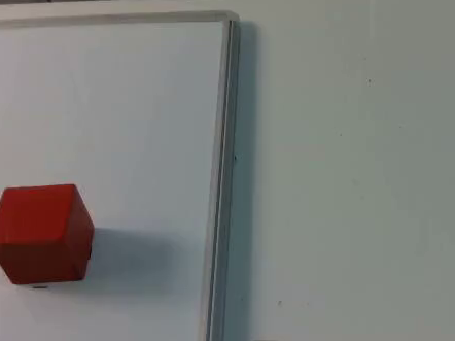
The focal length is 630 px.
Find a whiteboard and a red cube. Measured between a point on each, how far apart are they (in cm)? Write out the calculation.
Whiteboard: at (106, 106), depth ≈ 57.8 cm
Red cube: at (42, 232), depth ≈ 41.6 cm
Offset across the image ≈ 11.2 cm
Depth offset = 57.8 - 41.6 = 16.2 cm
Distance = sqrt(offset across the image^2 + depth offset^2) = sqrt(11.2^2 + 16.2^2) = 19.7 cm
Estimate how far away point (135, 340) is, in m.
0.420
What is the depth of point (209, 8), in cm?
69.4
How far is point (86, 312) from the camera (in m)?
0.435
